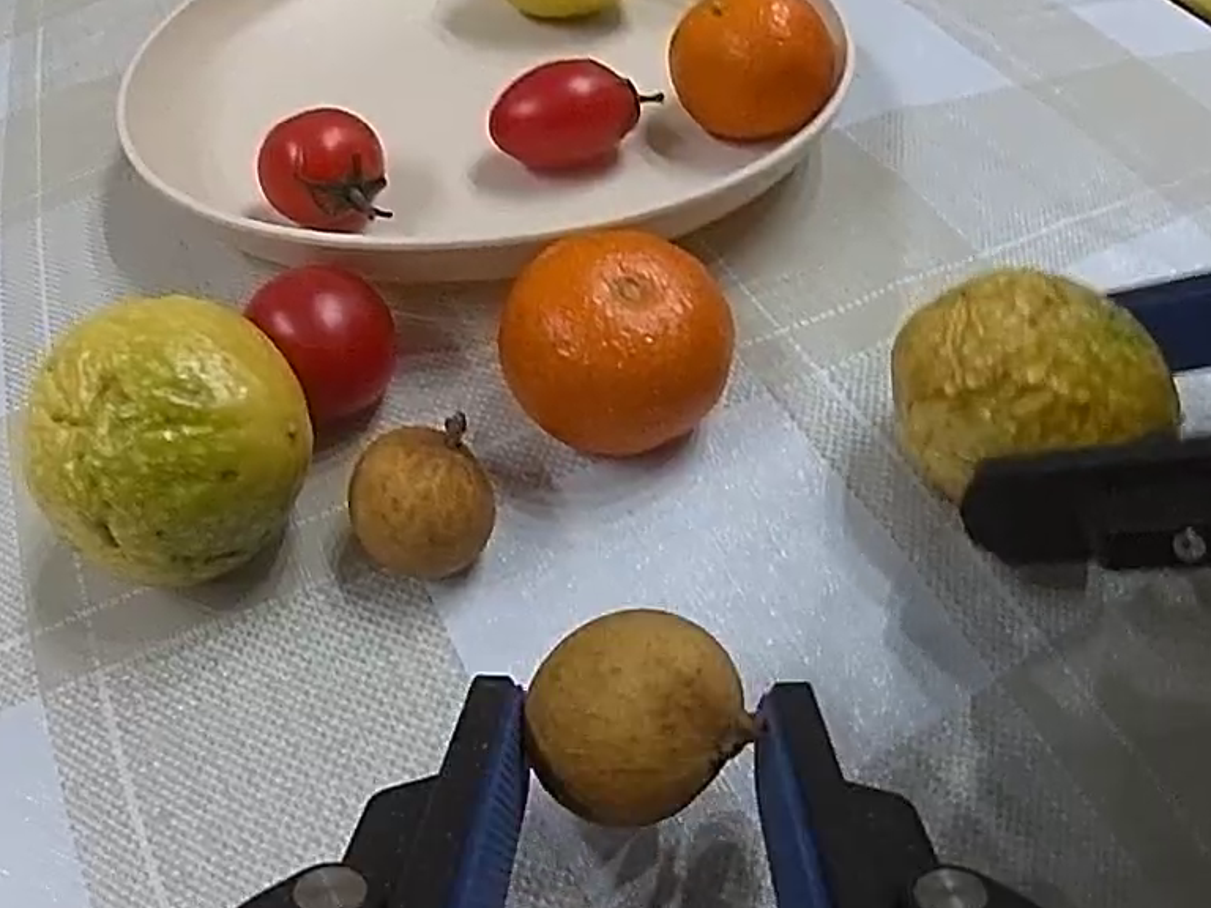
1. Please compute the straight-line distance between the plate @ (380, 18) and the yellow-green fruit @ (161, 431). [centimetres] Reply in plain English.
Between the plate @ (380, 18) and the yellow-green fruit @ (161, 431), the distance is 23.6 centimetres.
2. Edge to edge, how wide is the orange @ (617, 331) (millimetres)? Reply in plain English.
The real width of the orange @ (617, 331) is roughly 47 millimetres.
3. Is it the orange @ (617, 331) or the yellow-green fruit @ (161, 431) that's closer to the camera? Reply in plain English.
Out of the orange @ (617, 331) and the yellow-green fruit @ (161, 431), closest to the camera is the yellow-green fruit.
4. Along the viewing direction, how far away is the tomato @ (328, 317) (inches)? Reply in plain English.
From the lens, the tomato @ (328, 317) is about 7.7 inches away.
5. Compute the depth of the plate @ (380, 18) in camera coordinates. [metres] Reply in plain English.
The range from the camera to the plate @ (380, 18) is 0.325 metres.
